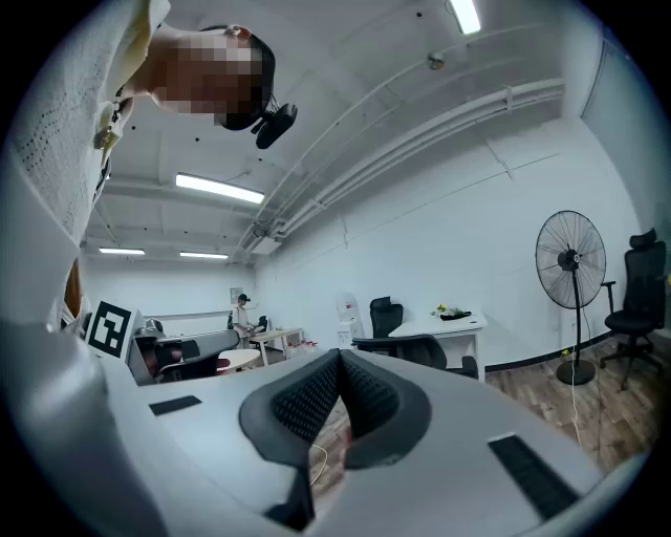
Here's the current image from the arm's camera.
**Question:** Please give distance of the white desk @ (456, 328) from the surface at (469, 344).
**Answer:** 0.77 m.

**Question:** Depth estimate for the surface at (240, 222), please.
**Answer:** 3.87 m.

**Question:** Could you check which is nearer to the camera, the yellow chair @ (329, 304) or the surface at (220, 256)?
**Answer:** I don't see the yellow chair anywhere in the frame.

